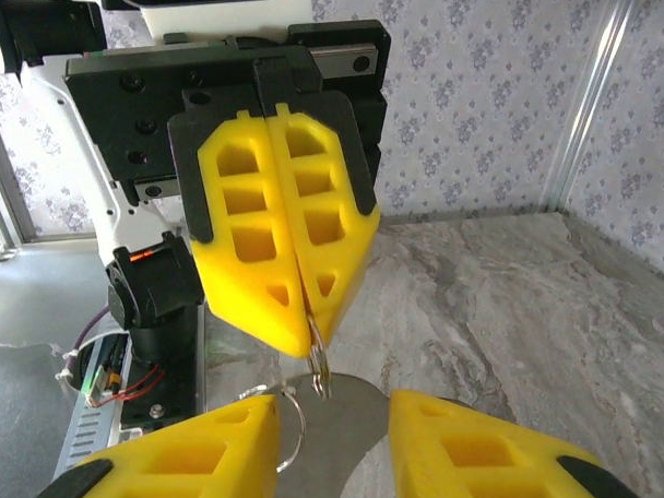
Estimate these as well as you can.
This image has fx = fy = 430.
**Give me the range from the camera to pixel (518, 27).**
72.0cm

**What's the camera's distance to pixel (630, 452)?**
41.5cm

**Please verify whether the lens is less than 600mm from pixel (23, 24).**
yes

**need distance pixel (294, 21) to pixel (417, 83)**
63.8cm

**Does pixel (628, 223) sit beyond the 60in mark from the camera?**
no

